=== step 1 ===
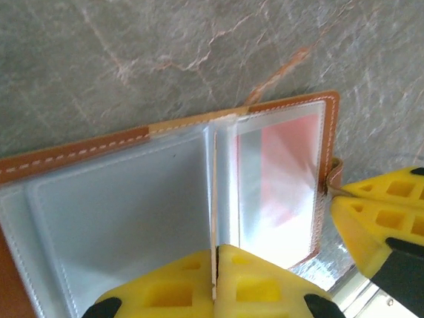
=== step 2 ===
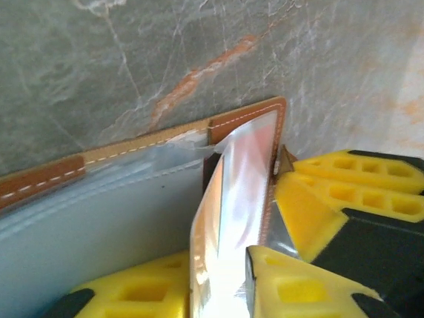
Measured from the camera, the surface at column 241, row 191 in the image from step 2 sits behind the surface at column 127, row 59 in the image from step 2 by 0.062 m.
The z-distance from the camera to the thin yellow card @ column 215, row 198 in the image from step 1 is 0.119 m.
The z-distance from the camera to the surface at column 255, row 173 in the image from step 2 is 0.139 m.
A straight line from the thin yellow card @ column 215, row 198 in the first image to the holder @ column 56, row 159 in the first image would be 0.060 m long.
